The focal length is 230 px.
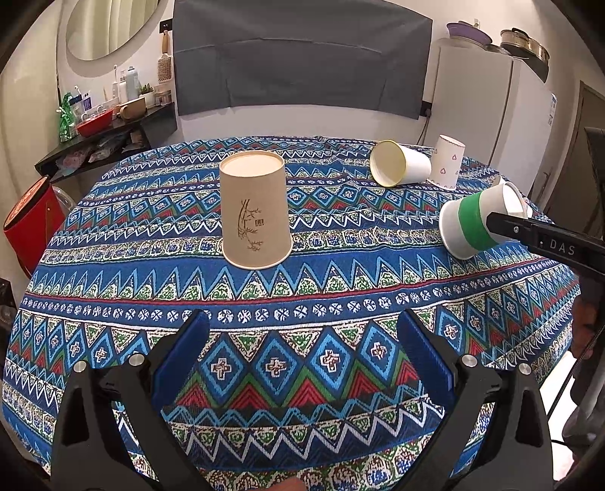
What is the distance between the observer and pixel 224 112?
0.839 meters

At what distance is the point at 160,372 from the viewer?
0.060 metres

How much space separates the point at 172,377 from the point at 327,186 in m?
0.305

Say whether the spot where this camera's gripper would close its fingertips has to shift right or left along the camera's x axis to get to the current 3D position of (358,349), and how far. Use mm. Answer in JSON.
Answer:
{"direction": "right", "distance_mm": 41}

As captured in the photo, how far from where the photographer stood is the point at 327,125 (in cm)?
96.2

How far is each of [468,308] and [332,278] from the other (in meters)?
0.142

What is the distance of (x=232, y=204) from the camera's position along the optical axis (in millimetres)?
167

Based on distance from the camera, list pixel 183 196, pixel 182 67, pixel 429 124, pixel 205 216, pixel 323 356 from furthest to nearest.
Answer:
1. pixel 429 124
2. pixel 182 67
3. pixel 183 196
4. pixel 205 216
5. pixel 323 356

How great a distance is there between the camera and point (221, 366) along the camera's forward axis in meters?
0.136

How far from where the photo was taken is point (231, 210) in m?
0.171

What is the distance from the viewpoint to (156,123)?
0.630 m

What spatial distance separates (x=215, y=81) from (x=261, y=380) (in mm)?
1029

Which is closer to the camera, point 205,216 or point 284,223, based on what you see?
point 284,223

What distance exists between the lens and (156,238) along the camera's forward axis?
0.732 ft

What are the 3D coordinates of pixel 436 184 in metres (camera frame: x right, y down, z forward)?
(0.251, -0.117, 0.371)

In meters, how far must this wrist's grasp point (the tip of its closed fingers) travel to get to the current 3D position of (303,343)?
0.041

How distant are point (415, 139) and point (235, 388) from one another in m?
1.328

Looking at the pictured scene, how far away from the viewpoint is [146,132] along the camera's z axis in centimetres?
57.0

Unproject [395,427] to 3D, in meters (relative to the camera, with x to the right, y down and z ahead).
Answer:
(0.058, 0.112, 0.103)

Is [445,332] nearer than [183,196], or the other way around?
[445,332]

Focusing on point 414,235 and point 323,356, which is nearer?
point 323,356

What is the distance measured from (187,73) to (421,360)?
3.618 feet

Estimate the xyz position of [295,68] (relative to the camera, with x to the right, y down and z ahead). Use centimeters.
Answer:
(-2.6, -73.4, 75.6)

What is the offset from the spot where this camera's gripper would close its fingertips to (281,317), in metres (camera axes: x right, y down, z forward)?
(-0.015, 0.019, 0.040)

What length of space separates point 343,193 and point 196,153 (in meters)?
0.291

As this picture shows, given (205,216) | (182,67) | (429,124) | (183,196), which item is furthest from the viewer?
(429,124)

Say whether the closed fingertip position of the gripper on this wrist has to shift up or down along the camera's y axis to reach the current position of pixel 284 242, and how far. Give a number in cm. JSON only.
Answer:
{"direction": "up", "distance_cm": 3.9}
